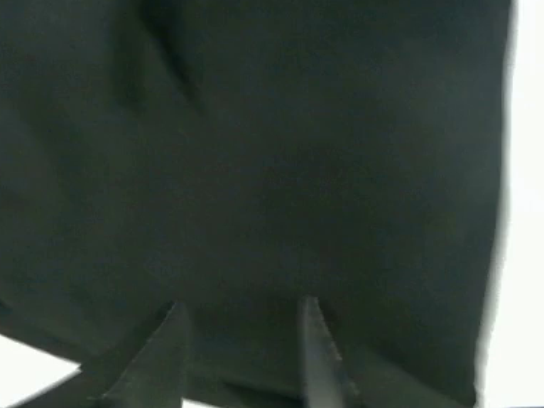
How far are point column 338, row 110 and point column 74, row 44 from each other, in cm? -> Around 12.0 centimetres, point to point.
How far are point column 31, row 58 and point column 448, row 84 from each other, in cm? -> Around 18.6 centimetres, point to point.
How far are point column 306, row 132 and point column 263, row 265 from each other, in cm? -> Around 5.5 centimetres, point to point.
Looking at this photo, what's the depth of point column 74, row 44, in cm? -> I'd say 24.2 centimetres.
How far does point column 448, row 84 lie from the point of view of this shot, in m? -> 0.192 metres.
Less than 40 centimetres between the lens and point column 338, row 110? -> Yes.
